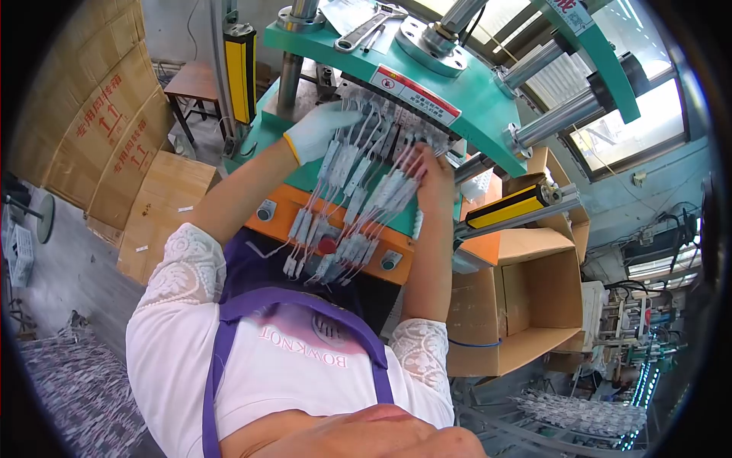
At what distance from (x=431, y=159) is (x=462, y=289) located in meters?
0.54

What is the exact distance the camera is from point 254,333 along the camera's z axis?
21.7 cm

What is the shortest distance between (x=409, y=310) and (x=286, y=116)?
0.48m

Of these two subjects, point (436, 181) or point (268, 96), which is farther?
point (268, 96)

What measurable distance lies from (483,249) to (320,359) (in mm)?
560

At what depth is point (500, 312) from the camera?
108.4 cm

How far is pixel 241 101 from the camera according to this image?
294 millimetres

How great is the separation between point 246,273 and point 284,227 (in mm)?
198

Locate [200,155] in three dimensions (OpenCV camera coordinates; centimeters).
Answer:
(-96.1, -45.5, 111.5)

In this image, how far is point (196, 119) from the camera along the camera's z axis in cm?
108.9

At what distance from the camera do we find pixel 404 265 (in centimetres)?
54.8

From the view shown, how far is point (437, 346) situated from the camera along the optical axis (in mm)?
338

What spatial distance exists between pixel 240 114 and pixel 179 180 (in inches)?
26.21

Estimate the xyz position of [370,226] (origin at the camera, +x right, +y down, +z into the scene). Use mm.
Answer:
(21, -11, 488)

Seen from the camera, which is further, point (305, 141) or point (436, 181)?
point (436, 181)

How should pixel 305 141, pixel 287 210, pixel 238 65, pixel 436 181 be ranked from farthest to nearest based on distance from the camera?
pixel 287 210 → pixel 436 181 → pixel 305 141 → pixel 238 65

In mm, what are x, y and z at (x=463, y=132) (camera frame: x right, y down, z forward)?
(172, -167, 342)

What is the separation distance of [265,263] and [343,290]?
0.768 ft

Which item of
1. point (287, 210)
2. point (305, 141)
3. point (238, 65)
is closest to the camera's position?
point (238, 65)

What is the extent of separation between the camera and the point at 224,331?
196mm

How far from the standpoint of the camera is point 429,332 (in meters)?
0.36

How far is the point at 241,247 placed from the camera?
58.4cm
